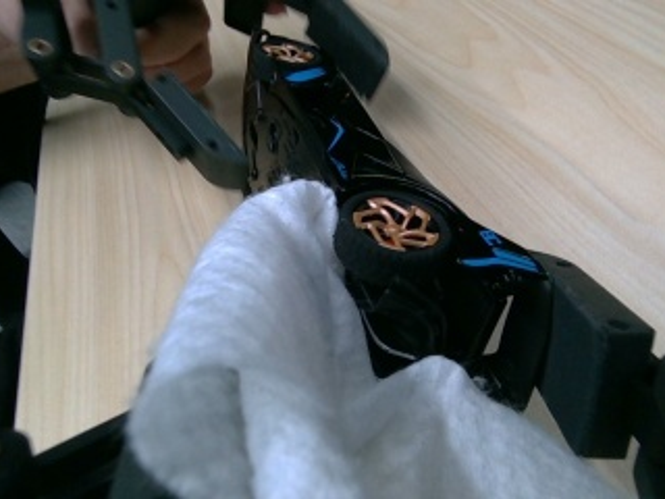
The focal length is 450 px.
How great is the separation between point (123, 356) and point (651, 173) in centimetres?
20.5

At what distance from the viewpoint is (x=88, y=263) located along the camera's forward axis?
0.22 metres

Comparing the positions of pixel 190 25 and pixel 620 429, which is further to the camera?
pixel 190 25

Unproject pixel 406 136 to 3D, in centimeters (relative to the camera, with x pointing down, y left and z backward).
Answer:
(-5.0, -3.3, -19.8)

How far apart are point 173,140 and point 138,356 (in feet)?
0.28

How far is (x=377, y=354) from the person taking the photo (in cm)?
7.7

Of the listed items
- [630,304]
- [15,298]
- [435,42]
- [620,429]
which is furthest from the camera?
[15,298]

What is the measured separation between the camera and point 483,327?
0.08 metres

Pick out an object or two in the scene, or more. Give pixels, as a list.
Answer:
- white wipe [283, 383]

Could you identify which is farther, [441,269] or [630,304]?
[630,304]

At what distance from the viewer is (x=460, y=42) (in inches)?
8.83

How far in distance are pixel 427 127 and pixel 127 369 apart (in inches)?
6.14

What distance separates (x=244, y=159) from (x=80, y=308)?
117 millimetres

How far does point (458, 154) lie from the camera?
0.594ft

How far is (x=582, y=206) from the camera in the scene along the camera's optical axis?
0.485 feet

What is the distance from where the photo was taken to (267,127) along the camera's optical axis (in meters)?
0.14

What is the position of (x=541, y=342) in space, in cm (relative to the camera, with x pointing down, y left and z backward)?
(1.6, -3.6, -7.5)

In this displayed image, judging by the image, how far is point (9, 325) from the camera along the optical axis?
35.3 centimetres
